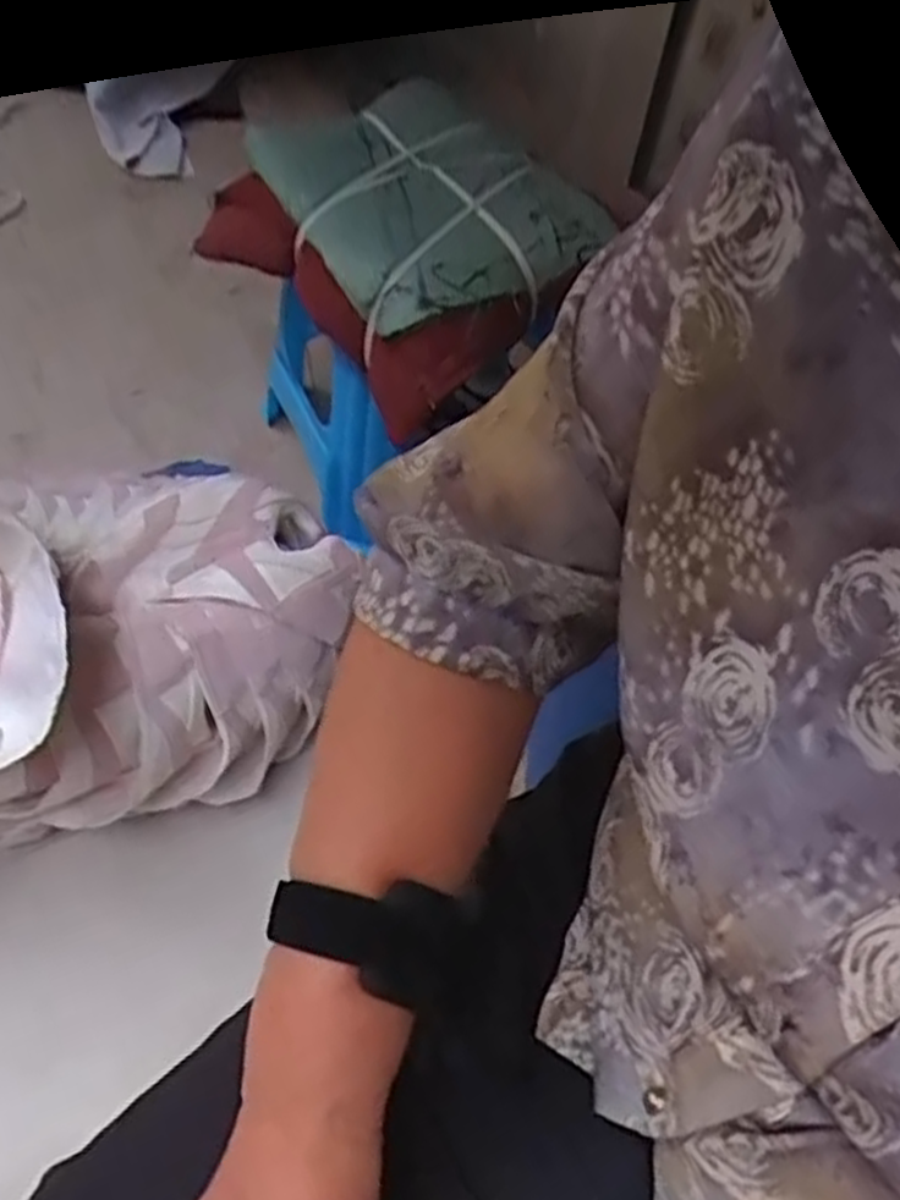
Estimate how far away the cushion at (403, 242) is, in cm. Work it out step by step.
Endpoints: (248, 129), (522, 360)
True size ≈ 33.0 cm
Size in the image = √((522 − 248)² + (360 − 129)²) = 358 px
Focal length ≈ 960 px
Depth = focal length × true size / size in the image = 960 × 33.0 / 358 = 88.5 cm
